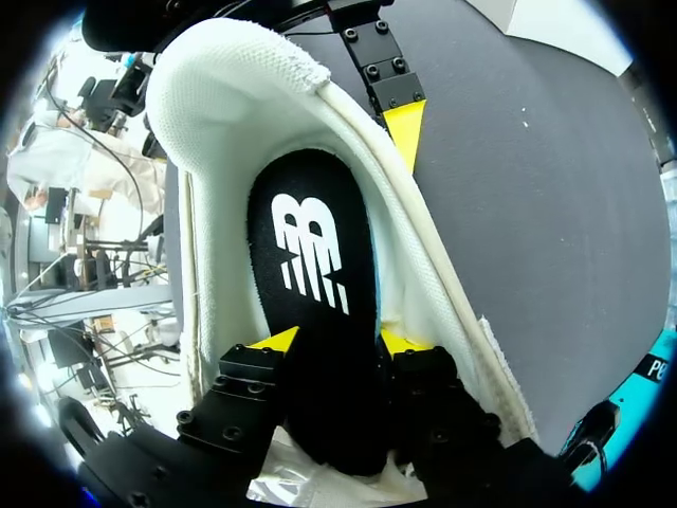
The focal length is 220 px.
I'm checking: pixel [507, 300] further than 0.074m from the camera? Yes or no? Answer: Yes.
